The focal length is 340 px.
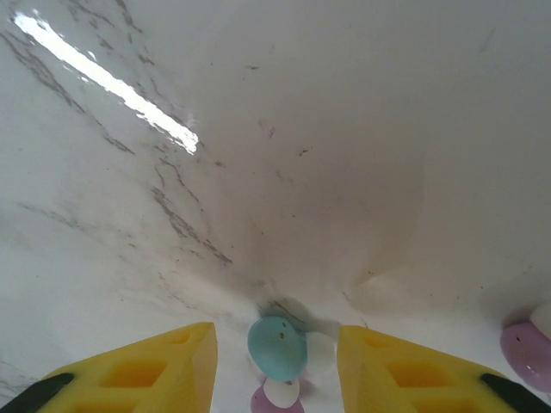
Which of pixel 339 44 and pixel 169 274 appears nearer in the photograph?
pixel 339 44

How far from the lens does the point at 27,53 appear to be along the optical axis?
71 mm

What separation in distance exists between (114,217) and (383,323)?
0.085 metres

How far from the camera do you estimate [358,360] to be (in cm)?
7.2

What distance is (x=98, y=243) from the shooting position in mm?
99

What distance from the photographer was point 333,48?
6.4cm

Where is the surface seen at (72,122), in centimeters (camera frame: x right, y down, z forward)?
(-4.7, -2.0, 7.8)

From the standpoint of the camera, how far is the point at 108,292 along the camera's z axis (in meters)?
0.110

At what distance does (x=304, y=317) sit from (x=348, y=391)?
0.091 ft

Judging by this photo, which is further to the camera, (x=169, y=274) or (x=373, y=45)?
(x=169, y=274)

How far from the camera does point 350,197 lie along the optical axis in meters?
0.081

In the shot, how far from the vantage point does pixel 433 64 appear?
63mm

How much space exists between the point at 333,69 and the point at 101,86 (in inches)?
1.94

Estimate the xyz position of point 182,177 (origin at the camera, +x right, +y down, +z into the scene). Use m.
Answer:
(-0.023, -0.008, 0.083)

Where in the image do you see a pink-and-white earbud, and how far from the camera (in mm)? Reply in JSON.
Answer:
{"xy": [277, 397], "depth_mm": 118}

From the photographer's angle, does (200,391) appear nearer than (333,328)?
Yes

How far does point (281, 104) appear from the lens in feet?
0.232

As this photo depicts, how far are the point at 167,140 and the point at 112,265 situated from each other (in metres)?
0.048
